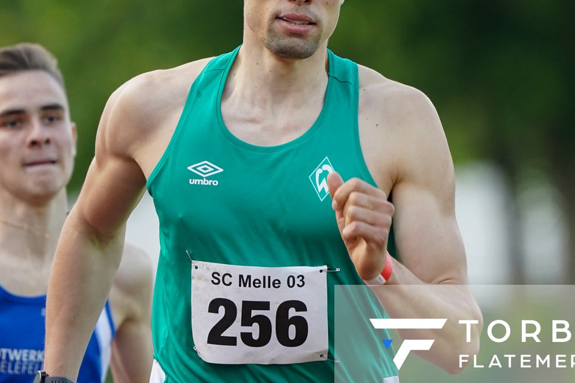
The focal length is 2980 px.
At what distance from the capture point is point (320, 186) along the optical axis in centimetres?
719

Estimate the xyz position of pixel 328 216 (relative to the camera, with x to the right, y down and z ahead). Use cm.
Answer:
(10, 6, 716)

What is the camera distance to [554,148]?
1161 inches

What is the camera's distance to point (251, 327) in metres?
7.29

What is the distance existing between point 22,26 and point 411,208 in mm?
22649

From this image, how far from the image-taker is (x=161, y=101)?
7721mm

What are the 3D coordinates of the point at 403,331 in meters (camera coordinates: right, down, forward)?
(0.28, 0.34, 7.27)

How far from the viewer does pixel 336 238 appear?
23.7 ft

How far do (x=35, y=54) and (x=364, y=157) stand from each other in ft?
10.9

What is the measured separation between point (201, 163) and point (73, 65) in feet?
65.9

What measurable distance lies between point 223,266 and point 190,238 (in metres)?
0.15

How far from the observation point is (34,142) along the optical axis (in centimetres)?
988

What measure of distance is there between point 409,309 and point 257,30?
1243 mm

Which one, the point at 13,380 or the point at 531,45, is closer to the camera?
the point at 13,380

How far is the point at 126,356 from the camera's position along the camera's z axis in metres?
9.89

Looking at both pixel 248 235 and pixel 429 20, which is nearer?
pixel 248 235

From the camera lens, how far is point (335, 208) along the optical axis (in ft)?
21.0

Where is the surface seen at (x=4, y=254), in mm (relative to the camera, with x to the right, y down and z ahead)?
(-919, 205, 9703)

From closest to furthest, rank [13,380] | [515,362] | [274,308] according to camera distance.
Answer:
[274,308]
[13,380]
[515,362]

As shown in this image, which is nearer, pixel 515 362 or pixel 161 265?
pixel 161 265

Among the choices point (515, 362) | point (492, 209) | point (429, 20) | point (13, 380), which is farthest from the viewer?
point (492, 209)

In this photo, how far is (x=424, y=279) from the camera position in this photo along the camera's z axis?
7117mm

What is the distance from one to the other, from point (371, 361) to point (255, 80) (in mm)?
799
